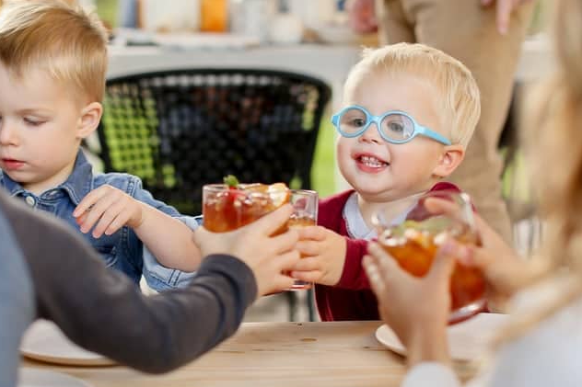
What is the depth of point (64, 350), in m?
1.333
